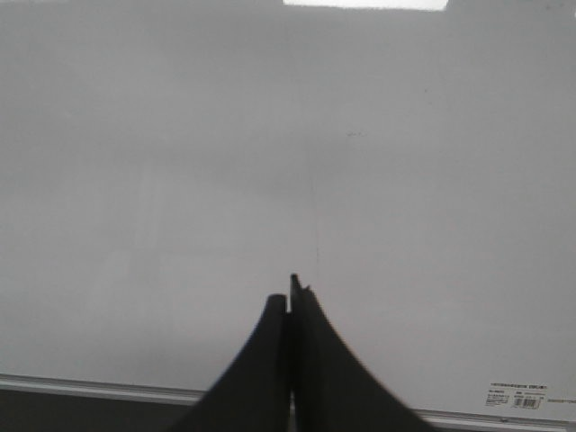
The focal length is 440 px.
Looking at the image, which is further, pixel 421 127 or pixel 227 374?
pixel 421 127

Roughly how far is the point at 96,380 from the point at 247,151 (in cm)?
26.9

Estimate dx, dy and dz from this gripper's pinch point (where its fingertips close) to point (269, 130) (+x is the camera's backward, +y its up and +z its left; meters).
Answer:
(-0.192, 0.085, 0.014)

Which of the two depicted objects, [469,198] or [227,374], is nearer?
[227,374]

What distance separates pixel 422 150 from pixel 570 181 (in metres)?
0.104

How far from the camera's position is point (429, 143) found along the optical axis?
1.002 ft

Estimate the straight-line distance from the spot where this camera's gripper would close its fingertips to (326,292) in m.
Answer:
0.246

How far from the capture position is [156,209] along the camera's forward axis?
33.9 centimetres

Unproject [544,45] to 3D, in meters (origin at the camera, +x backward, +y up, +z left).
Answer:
(-0.277, 0.099, -0.161)

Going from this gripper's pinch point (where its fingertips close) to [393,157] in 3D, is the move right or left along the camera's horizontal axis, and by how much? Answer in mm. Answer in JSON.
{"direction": "right", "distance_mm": 73}

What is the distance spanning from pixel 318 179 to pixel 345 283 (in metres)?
0.090

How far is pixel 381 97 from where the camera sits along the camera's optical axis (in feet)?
0.971

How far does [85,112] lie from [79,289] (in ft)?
0.500

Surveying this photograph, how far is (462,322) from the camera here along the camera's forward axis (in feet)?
1.185

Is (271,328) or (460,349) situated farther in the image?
(460,349)

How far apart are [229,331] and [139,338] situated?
0.081 m

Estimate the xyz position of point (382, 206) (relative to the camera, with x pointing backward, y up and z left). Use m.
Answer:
(-0.325, -0.001, -0.071)

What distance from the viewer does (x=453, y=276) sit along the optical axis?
34.4cm

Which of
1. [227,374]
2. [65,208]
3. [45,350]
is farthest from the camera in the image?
[45,350]

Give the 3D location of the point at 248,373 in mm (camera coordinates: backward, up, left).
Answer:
(-77, -29, 6)

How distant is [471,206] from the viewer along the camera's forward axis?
0.321 metres

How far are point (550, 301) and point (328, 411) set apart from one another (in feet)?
1.144

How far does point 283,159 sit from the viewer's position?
316 mm

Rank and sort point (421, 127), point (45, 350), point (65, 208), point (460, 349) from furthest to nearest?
point (45, 350)
point (460, 349)
point (65, 208)
point (421, 127)

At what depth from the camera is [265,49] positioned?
28.9cm

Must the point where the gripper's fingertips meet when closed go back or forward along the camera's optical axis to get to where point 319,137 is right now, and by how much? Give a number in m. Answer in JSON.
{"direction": "forward", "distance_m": 0.192}

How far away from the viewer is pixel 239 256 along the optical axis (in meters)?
0.350
